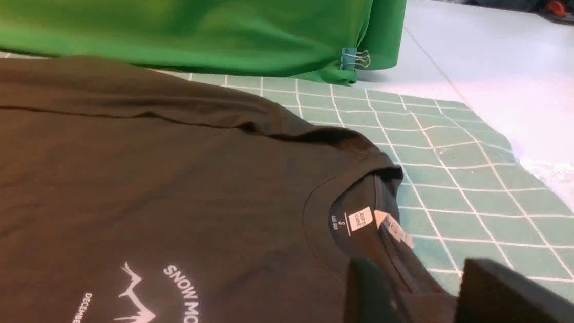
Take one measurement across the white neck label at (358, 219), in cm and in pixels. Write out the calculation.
Physical size ≈ 2.4 cm
Endpoints: (347, 224), (371, 214)
Size in pixels = √((371 − 347)² + (224 − 214)²) = 26 px
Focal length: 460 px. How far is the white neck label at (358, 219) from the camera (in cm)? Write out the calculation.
Distance = focal length × physical size / size in pixels = 460 × 2.4 / 26 = 42.5 cm
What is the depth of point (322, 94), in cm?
65.0
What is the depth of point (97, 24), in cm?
64.3
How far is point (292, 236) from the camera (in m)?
0.398
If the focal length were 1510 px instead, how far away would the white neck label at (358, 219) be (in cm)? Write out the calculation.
Distance = focal length × physical size / size in pixels = 1510 × 2.4 / 26 = 139.4 cm
